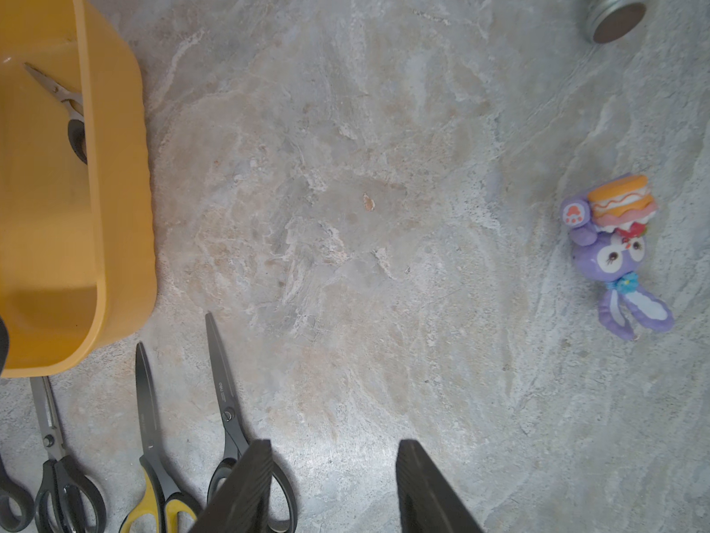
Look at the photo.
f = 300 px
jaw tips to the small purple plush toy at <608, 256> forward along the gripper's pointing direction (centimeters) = 11
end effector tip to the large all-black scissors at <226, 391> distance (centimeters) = 17
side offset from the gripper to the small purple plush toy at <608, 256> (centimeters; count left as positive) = -17
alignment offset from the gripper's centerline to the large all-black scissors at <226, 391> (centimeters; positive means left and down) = [9, 9]
